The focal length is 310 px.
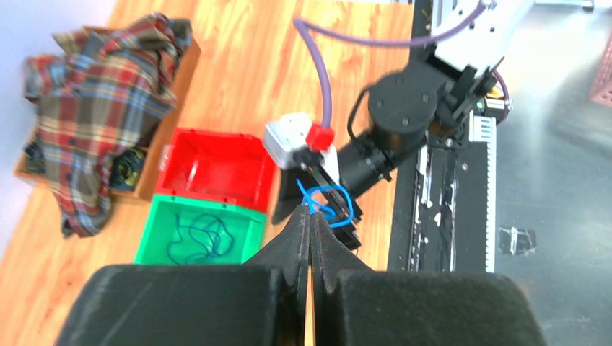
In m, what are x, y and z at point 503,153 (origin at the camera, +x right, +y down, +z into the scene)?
(0.343, -0.041, 0.552)

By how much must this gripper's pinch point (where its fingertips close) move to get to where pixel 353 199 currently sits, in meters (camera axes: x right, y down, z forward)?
(0.045, 0.006, 0.183)

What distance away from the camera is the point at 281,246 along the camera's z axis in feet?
0.312

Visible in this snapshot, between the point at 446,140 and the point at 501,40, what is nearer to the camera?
the point at 501,40

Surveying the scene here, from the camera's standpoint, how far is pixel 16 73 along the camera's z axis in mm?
562

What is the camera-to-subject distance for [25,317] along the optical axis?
544 mm

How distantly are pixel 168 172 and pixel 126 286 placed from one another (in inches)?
21.19

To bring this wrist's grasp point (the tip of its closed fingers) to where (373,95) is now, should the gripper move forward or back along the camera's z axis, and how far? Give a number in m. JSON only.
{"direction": "forward", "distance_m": 0.120}

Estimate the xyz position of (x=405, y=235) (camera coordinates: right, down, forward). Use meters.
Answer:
(0.160, 0.101, 0.532)

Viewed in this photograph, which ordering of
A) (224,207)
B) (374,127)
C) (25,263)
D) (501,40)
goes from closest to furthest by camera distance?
(374,127), (501,40), (224,207), (25,263)

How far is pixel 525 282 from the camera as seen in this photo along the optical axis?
0.486 m

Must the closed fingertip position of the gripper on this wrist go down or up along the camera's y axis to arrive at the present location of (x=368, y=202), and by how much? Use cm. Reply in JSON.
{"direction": "down", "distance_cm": 2.7}

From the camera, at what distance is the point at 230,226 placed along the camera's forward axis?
55.7cm

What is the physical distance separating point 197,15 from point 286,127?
23.69 inches

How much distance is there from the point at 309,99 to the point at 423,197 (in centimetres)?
28.6

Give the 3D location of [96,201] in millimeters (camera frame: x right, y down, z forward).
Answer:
(-363, 43, 521)

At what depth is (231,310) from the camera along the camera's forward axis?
1.24 inches

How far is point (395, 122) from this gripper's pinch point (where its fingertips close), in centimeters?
14.6

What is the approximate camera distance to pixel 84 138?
1.614ft

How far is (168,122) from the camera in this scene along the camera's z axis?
60.3 centimetres

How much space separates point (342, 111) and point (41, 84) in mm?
533

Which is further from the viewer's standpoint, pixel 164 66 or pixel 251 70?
pixel 251 70

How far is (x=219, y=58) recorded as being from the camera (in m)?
0.673

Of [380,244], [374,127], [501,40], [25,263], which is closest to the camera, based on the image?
[374,127]

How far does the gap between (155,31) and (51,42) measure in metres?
0.253

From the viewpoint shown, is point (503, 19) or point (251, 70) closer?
point (503, 19)

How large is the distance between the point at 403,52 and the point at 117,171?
0.598 meters
